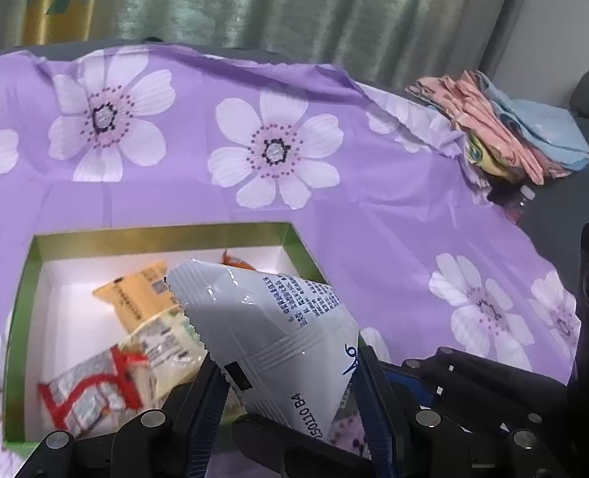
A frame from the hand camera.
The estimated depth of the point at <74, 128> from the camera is 42.3 cm.
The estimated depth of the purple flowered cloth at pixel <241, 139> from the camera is 54.5 cm.
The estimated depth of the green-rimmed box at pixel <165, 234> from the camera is 30.9 cm.
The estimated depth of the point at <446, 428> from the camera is 6.7 cm.
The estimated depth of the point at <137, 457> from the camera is 5.6 cm.
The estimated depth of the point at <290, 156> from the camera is 57.9 cm.
